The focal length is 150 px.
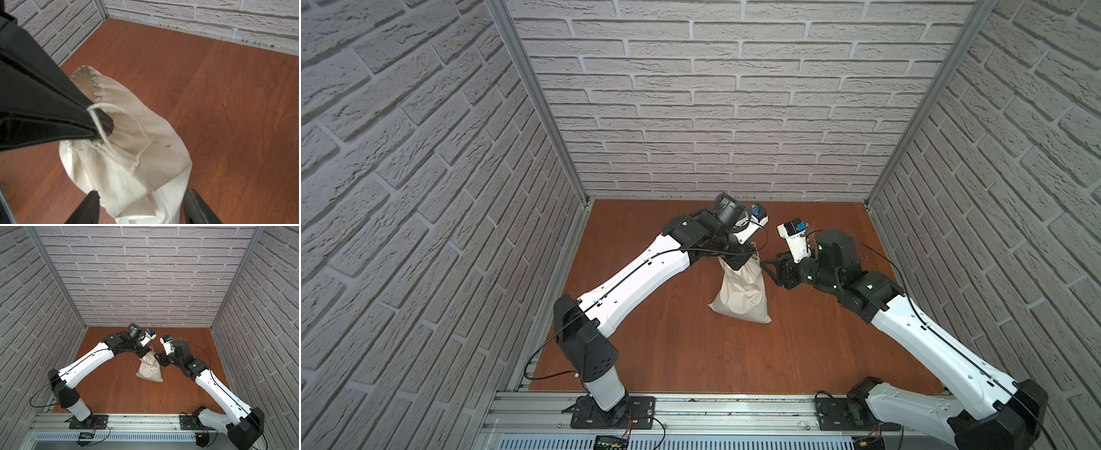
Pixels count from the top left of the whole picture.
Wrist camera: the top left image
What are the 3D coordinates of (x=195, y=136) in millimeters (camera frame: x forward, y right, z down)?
(365, 107, 53)

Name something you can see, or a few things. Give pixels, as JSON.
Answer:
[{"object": "thin pale cord", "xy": [136, 165]}, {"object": "cloth", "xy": [128, 179]}]

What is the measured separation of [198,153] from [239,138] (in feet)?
0.310

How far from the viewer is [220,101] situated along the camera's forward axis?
0.396 metres

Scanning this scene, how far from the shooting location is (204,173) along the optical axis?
0.324 meters

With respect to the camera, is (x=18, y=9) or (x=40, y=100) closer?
(x=40, y=100)

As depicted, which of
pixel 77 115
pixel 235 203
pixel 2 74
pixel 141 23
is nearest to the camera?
pixel 2 74

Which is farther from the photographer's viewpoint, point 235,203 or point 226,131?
point 226,131

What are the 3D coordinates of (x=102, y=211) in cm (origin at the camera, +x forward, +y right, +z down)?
(32.6, -10.2, 20.1)

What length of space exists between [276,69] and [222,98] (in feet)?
0.516

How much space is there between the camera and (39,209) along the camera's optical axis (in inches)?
13.99

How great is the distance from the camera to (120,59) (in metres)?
0.556

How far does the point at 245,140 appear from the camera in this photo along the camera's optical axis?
1.112 feet

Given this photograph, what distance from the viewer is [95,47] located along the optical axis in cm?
63.1

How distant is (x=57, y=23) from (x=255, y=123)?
77.1 centimetres

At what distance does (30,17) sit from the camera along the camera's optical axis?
0.541 meters

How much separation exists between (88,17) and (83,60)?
260mm

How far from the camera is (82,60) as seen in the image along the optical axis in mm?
605
